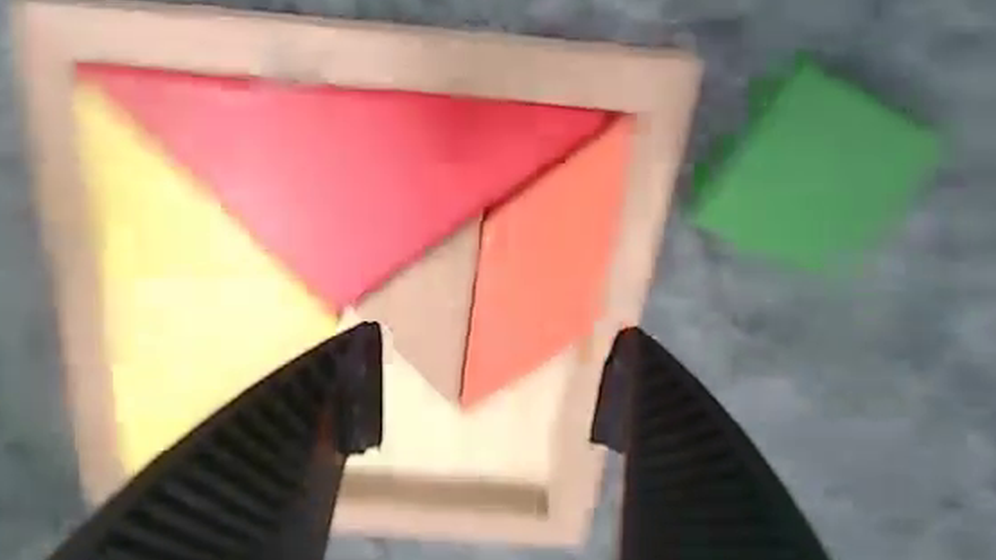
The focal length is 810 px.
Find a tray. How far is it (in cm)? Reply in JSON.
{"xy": [352, 42], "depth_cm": 14.4}
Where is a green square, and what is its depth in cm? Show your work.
Position in the image: (817, 167)
Edges: (763, 253), (861, 88)
Apparent size = √((861 − 763)² + (253 − 88)²) = 192 px
Actual size ≈ 3.4 cm
Depth = focal length × actual size / apparent size = 810 × 3.4 / 192 = 14.3 cm
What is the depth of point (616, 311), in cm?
16.6
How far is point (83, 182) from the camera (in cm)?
15.8
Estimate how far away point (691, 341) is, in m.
0.177
